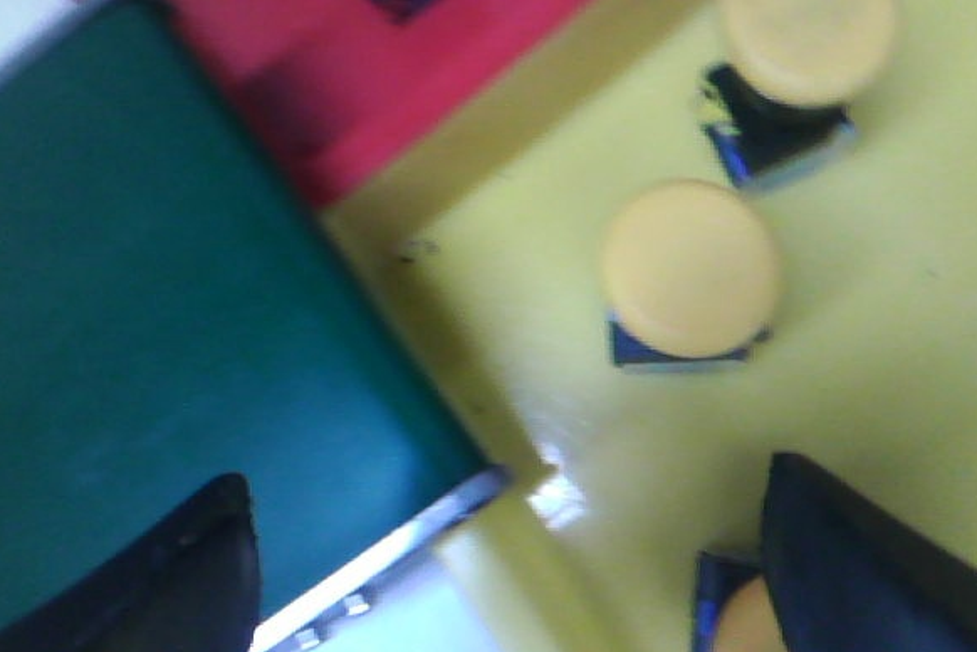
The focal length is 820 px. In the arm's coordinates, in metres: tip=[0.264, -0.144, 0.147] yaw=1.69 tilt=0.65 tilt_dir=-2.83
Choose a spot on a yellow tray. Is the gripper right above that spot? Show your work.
Yellow tray: pixel (898, 372)
Going straight down, the gripper lands at: (583, 535)
Gap right in the picture ≈ 0.092 m
Gap up in the picture ≈ 0.043 m
Picture right, in the arm's axes = (cos(yaw), sin(yaw)) = (cos(1.69), sin(1.69)) = (-0.119, 0.993)
Picture up, in the arm's axes = (-sin(yaw), cos(yaw)) = (-0.993, -0.119)
Move = gap right × picture right + gap up × picture up = 0.092 × (-0.119, 0.993) + 0.043 × (-0.993, -0.119) = (-0.054, 0.086) m
Goal = tip + move = (0.264, -0.144) + (-0.054, 0.086) = (0.210, -0.058) m
Length of the move = √((-0.054)² + 0.086²) = 0.102 m
Lined up (within 0.02 m)? 0.102 ≥ 0.02, so no
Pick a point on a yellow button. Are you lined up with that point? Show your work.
Yellow button: pixel (690, 254)
Going straight down, the gripper lands at: (583, 535)
Gap right in the picture ≈ 0.031 m
Gap up in the picture ≈ 0.056 m
Picture right, in the arm's axes = (cos(yaw), sin(yaw)) = (cos(1.69), sin(1.69)) = (-0.119, 0.993)
Picture up, in the arm's axes = (-sin(yaw), cos(yaw)) = (-0.993, -0.119)
Move = gap right × picture right + gap up × picture up = 0.031 × (-0.119, 0.993) + 0.056 × (-0.993, -0.119) = (-0.059, 0.024) m
Goal = tip + move = (0.264, -0.144) + (-0.059, 0.024) = (0.205, -0.120) m
Length of the move = √((-0.059)² + 0.024²) = 0.064 m
Lined up (within 0.02 m)? 0.064 ≥ 0.02, so no
